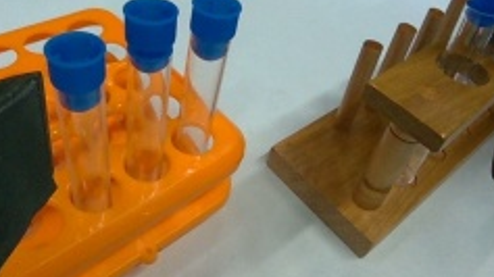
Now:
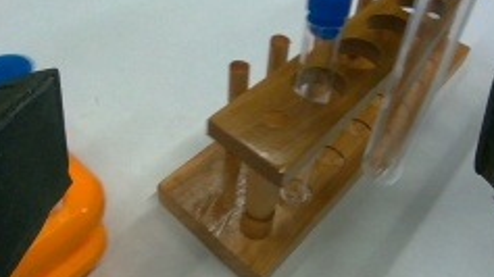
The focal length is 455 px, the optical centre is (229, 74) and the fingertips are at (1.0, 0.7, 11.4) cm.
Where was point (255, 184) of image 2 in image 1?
[384, 154]
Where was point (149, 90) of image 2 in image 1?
[250, 63]
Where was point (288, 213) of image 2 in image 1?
[397, 191]
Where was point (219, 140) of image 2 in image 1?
[376, 105]
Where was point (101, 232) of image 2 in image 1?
[229, 180]
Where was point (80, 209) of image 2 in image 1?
[227, 152]
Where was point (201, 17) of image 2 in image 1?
[294, 4]
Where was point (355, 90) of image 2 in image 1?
out of view
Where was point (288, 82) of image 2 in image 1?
[434, 62]
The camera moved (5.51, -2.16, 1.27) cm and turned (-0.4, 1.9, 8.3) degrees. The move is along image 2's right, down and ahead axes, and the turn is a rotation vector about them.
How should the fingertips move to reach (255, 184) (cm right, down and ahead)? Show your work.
Match in image 1: (384, 154)
Lens distortion: small
Corrected for the turn = (384, 154) rotated by (0.4, -1.9, -8.3) degrees = (377, 128)
Parallax in x = 377 - 255 = 122 px
Pixels from centre = 377 - 229 = 148 px
Depth = (focal length * move right - pixels from centre * move ahead) / parallax = (455 * 5.51 - 148 * 1.27) / 122 = (2507.05 - 187.96) / 122 = 2319.09 / 122 = 19.0 cm
Right of the camera = (x - centre x) * depth / focal length = (255 - 229) * 19.0 / 455 = 1.1 cm
Down from the camera = (y - centre y) * depth / focal length = (184 - 74) * 19.0 / 455 = 4.6 cm
From the fingertips = (right, down, depth) - fingertips = (1.1, 4.6, 19.0) - (1.0, 0.7, 11.4) = (0.1, 3.9, 7.6) cm
Between the fingers? no
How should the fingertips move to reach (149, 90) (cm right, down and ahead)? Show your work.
Match in image 1: (250, 63)
Lens distortion: small
Corrected for the turn = (250, 63) rotated by (0.4, -1.9, -8.3) degrees = (233, 58)
Parallax in x = 233 - 149 = 84 px
Pixels from centre = 233 - 229 = 4 px
Depth = (focal length * move right - pixels from centre * move ahead) / parallax = (455 * 5.51 - 4 * 1.27) / 84 = (2507.05 - 5.08) / 84 = 2501.97 / 84 = 29.8 cm
Right of the camera = (x - centre x) * depth / focal length = (149 - 229) * 29.8 / 455 = -5.2 cm
Down from the camera = (y - centre y) * depth / focal length = (90 - 74) * 29.8 / 455 = 1.0 cm
From the fingertips = (right, down, depth) - fingertips = (-5.2, 1.0, 29.8) - (1.0, 0.7, 11.4) = (-6.2, 0.3, 18.4) cm
Between the fingers? no
